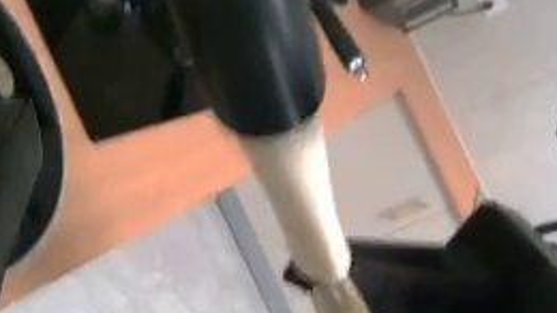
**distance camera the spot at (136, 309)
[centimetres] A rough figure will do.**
193 cm.

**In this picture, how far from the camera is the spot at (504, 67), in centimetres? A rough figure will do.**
240 cm.

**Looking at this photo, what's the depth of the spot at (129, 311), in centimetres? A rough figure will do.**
190 cm.

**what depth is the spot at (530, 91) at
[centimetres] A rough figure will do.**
239 cm.

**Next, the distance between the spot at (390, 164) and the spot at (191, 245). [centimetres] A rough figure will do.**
87 cm.

